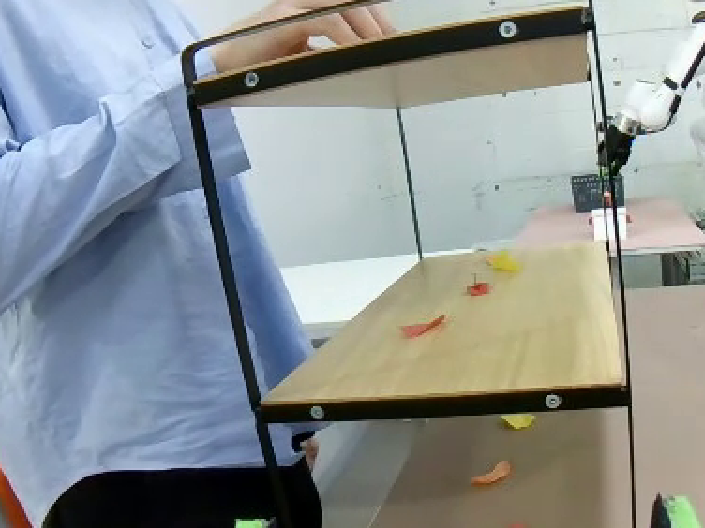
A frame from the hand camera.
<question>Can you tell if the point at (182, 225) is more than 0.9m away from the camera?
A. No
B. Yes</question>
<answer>A.</answer>
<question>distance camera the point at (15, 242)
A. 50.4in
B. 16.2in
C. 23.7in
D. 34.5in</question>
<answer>B.</answer>
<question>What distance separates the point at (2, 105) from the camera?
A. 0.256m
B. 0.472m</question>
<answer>B.</answer>
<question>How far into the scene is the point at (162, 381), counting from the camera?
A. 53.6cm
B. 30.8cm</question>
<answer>A.</answer>
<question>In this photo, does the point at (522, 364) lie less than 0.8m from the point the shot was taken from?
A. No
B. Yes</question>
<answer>B.</answer>
